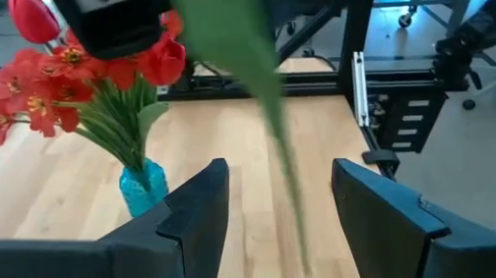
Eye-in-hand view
In this frame rotated by 180 degrees, is the blue vase at pixel column 142, row 197 to the right or left of the red flower at pixel column 34, row 20?
left
If the picture were rotated 90 degrees to the left, would the blue vase at pixel column 142, row 197 sit below or above the red flower at pixel column 34, row 20?
above
